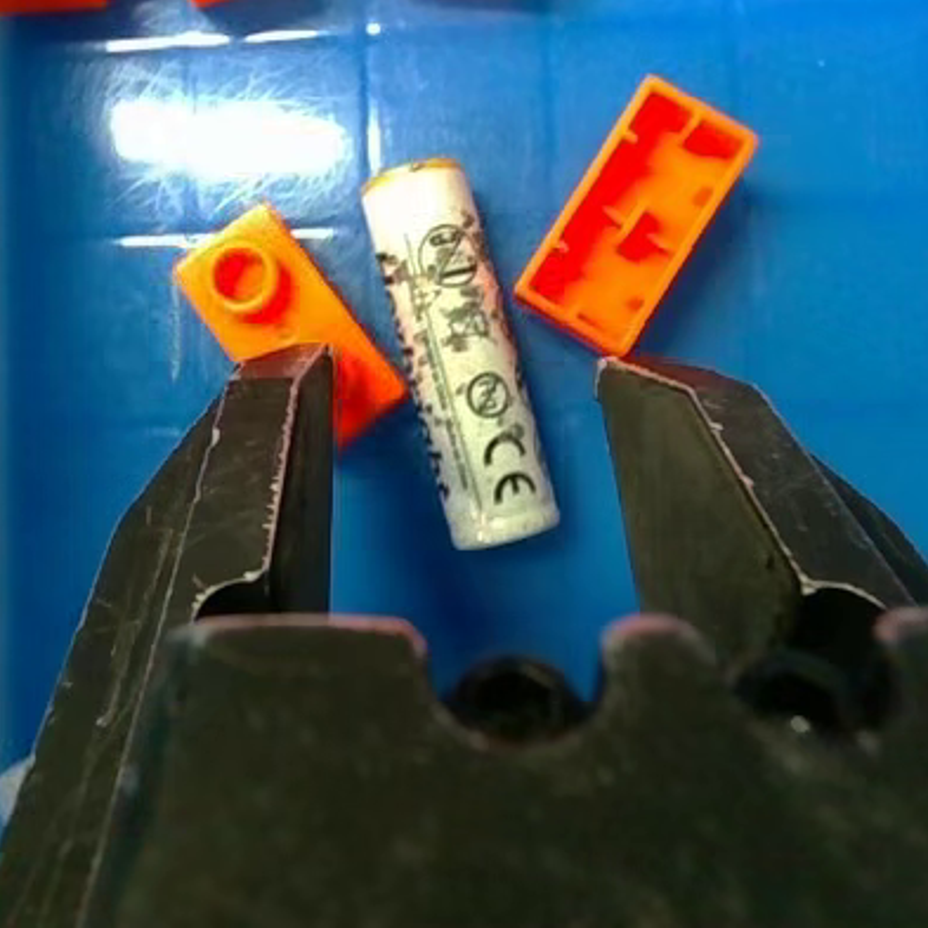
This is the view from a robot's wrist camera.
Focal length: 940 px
**Not the length, the width: how wide is the battery in centimeters?**
1.4cm

**How long is the battery from one end to the other in centimeters?**
4.8cm

**Looking at this photo, what's the depth of the battery in centimeters?**
11.7cm

**width of the orange block located at (674, 159) in centimeters?**
1.5cm

**How long is the orange block located at (674, 159) in reality in centimeters?**
3.2cm

**Depth estimate for the orange block located at (674, 159), please. In centimeters, please.**
11.7cm

